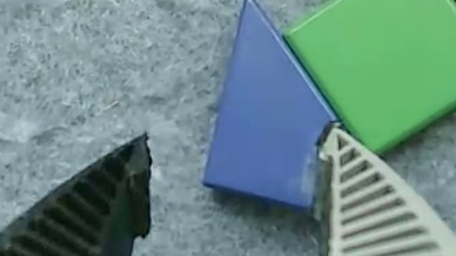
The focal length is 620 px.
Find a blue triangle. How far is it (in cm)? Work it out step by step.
Pixel: (272, 119)
Endpoints: (223, 90), (334, 117)
Span in the image = √((334 − 223)² + (117 − 90)²) = 114 px
Actual span ≈ 2.6 cm
Distance = focal length × actual span / span in the image = 620 × 2.6 / 114 = 14.1 cm
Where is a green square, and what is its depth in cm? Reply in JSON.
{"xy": [391, 50], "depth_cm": 13.7}
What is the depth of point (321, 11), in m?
0.143
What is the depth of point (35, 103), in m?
0.167
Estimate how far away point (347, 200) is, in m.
0.104
